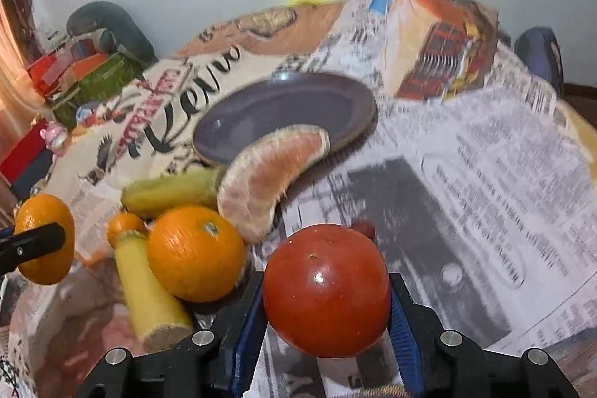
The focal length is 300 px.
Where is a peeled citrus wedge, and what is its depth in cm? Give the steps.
Location: (275, 177)
Endpoints: (240, 153), (288, 188)
Size in the image = √((288 - 240)² + (188 - 153)²) = 59 px
Actual size ≈ 4.5 cm
Distance = focal length × actual size / size in the image = 300 × 4.5 / 59 = 22.9 cm
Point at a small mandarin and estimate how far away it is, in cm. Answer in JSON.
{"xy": [125, 226], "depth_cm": 21.1}
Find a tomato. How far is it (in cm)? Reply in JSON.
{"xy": [327, 290], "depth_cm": 8.8}
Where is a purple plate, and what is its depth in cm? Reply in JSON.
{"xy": [284, 109], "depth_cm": 33.1}
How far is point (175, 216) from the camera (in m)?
0.168
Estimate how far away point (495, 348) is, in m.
0.135
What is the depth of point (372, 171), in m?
0.243
